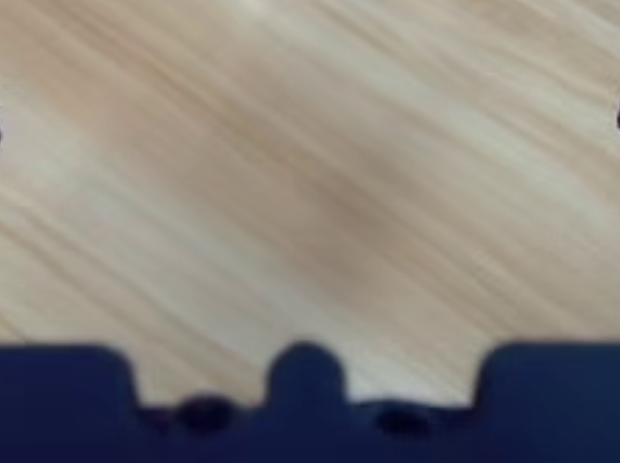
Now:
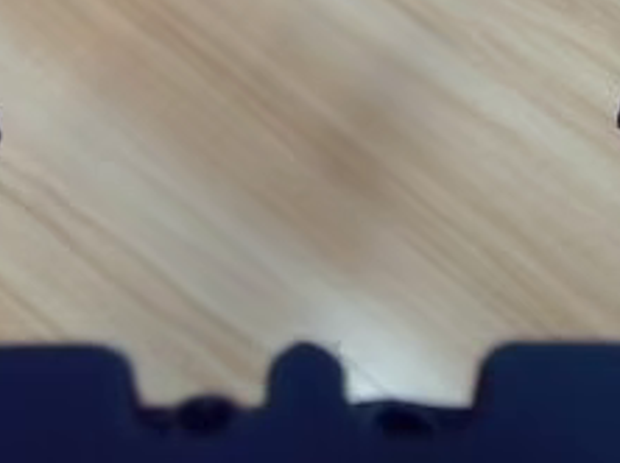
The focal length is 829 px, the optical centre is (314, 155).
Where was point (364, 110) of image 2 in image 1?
[330, 130]
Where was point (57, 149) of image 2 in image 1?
[41, 179]
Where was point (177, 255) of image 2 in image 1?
[157, 274]
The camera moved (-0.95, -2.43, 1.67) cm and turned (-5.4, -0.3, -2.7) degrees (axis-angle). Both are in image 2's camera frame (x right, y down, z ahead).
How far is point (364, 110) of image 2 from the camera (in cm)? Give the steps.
In image 1: (330, 130)
Lens distortion: small
With the camera's turn undone = (330, 130) rotated by (5.4, 0.3, 2.7) degrees = (337, 52)
Disparity in y = 52 − 110 = -58 px
Pixels from centre = 52 − 155 = -103 px
Depth = (focal length × move down − pixels from centre × move ahead) / disparity = (829 × (-2.43) − (-103) × 1.67) / (-58) = (-2014.47 − (-172.01)) / (-58) = -1842.46 / (-58) = 31.8 cm
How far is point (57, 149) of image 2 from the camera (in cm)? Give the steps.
In image 1: (41, 179)
Lens distortion: small
With the camera's turn undone = (41, 179) rotated by (5.4, 0.3, 2.7) degrees = (46, 88)
Disparity in y = 88 − 149 = -61 px
Pixels from centre = 88 − 155 = -67 px
Depth = (focal length × move down − pixels from centre × move ahead) / disparity = (829 × (-2.43) − (-67) × 1.67) / (-61) = (-2014.47 − (-111.89)) / (-61) = -1902.58 / (-61) = 31.2 cm
